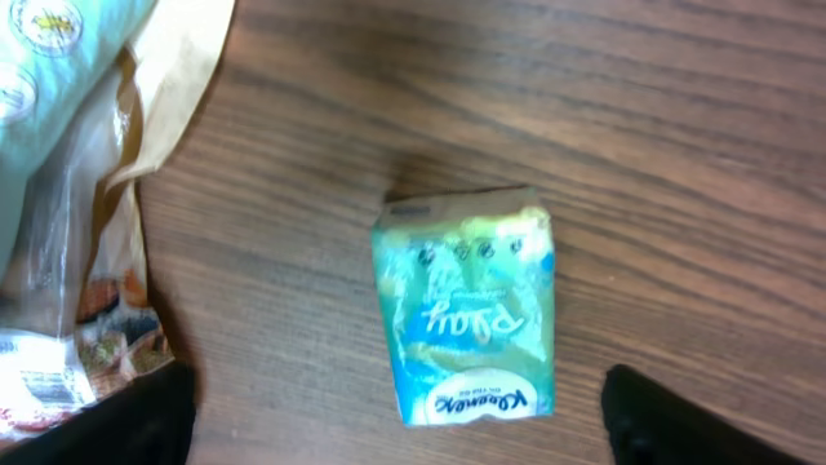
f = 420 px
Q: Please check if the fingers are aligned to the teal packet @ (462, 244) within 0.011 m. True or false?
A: false
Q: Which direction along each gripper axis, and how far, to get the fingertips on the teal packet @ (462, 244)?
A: right: 0.013 m, up: 0.024 m, forward: 0.022 m
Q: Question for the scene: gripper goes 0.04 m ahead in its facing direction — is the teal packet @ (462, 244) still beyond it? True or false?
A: false
